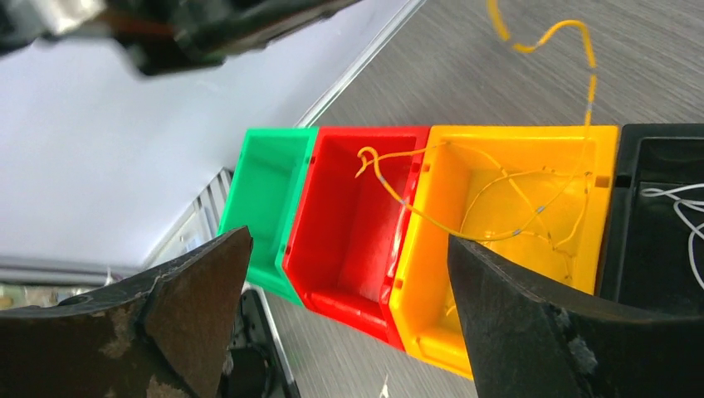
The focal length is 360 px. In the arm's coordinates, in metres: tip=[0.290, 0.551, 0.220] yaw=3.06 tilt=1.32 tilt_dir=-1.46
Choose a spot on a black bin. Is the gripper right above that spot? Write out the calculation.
Black bin: pixel (646, 279)
Spot straight below the gripper: (487, 289)
Offset right in the picture ~ 0.105 m
Offset up in the picture ~ 0.000 m
Picture right, in the arm's axes = (cos(yaw), sin(yaw)) = (cos(3.06), sin(3.06)) = (-0.997, 0.082)
Picture up, in the arm's axes = (-sin(yaw), cos(yaw)) = (-0.082, -0.997)
Move = offset right * picture right + offset up * picture up = 0.105 * (-0.997, 0.082) + 0.000 * (-0.082, -0.997) = (-0.105, 0.009) m
New position = tip + move = (0.290, 0.551) + (-0.105, 0.009) = (0.185, 0.560) m
Length of the move = sqrt((-0.105)**2 + 0.009**2) = 0.105 m
Lined up (within 0.02 m)? 0.105 >= 0.02, so no
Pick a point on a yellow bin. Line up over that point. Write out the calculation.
Yellow bin: pixel (539, 153)
Spot straight below the gripper: (487, 289)
Offset right in the picture ~ 0.062 m
Offset up in the picture ~ 0.082 m
Picture right, in the arm's axes = (cos(yaw), sin(yaw)) = (cos(3.06), sin(3.06)) = (-0.997, 0.082)
Picture up, in the arm's axes = (-sin(yaw), cos(yaw)) = (-0.082, -0.997)
Move = offset right * picture right + offset up * picture up = 0.062 * (-0.997, 0.082) + 0.082 * (-0.082, -0.997) = (-0.069, -0.077) m
New position = tip + move = (0.290, 0.551) + (-0.069, -0.077) = (0.221, 0.474) m
Length of the move = sqrt((-0.069)**2 + (-0.077)**2) = 0.103 m
Lined up before moving (within 0.02 m)? 0.103 >= 0.02, so no
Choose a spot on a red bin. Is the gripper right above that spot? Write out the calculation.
Red bin: pixel (350, 224)
Spot straight below the gripper: (487, 289)
Offset right in the picture ~ -0.136 m
Offset up in the picture ~ 0.079 m
Picture right, in the arm's axes = (cos(yaw), sin(yaw)) = (cos(3.06), sin(3.06)) = (-0.997, 0.082)
Picture up, in the arm's axes = (-sin(yaw), cos(yaw)) = (-0.082, -0.997)
Move = offset right * picture right + offset up * picture up = -0.136 * (-0.997, 0.082) + 0.079 * (-0.082, -0.997) = (0.129, -0.090) m
New position = tip + move = (0.290, 0.551) + (0.129, -0.090) = (0.419, 0.461) m
Length of the move = sqrt(0.129**2 + (-0.090)**2) = 0.157 m
Lined up (within 0.02 m)? 0.157 >= 0.02, so no
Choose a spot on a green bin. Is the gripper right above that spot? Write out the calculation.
Green bin: pixel (277, 148)
Spot straight below the gripper: (487, 289)
Offset right in the picture ~ -0.204 m
Offset up in the picture ~ 0.171 m
Picture right, in the arm's axes = (cos(yaw), sin(yaw)) = (cos(3.06), sin(3.06)) = (-0.997, 0.082)
Picture up, in the arm's axes = (-sin(yaw), cos(yaw)) = (-0.082, -0.997)
Move = offset right * picture right + offset up * picture up = -0.204 * (-0.997, 0.082) + 0.171 * (-0.082, -0.997) = (0.189, -0.187) m
New position = tip + move = (0.290, 0.551) + (0.189, -0.187) = (0.479, 0.364) m
Length of the move = sqrt(0.189**2 + (-0.187)**2) = 0.266 m
Lined up (within 0.02 m)? 0.266 >= 0.02, so no
